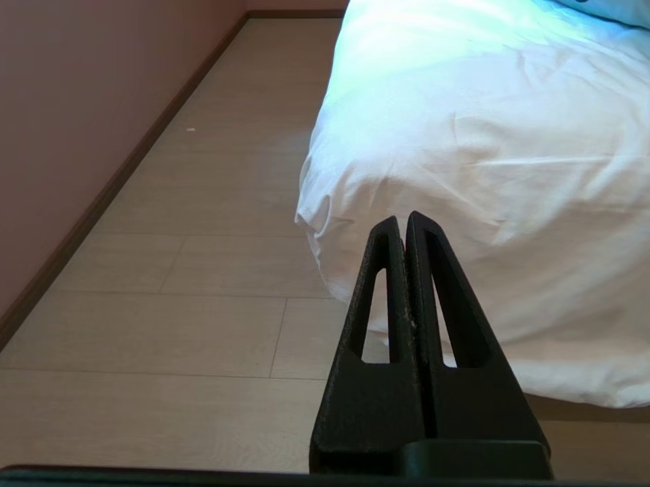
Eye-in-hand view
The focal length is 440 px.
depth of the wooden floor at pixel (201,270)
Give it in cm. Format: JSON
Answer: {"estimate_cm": 108.2}
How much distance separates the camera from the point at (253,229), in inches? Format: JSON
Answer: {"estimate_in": 46.3}
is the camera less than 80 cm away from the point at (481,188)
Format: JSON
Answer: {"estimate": true}
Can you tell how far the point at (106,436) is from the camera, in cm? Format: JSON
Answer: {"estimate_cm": 81.5}
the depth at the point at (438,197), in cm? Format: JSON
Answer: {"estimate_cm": 37.8}
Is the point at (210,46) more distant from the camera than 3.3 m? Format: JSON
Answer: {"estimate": false}
